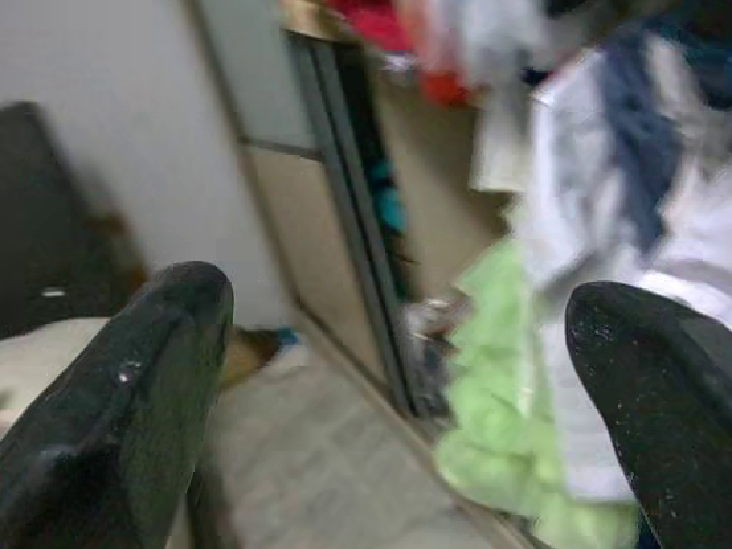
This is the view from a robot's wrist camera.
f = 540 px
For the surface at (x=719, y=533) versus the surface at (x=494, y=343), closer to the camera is the surface at (x=719, y=533).
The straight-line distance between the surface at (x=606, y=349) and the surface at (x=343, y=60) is 90.4 cm.
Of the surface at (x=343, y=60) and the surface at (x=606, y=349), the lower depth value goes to the surface at (x=606, y=349).
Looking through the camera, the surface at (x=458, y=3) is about 55.9 cm away.
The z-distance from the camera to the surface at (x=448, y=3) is 56.4 cm.
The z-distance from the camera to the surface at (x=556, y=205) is 53.1 cm.
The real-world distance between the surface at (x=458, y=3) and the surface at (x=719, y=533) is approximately 58.9 cm.
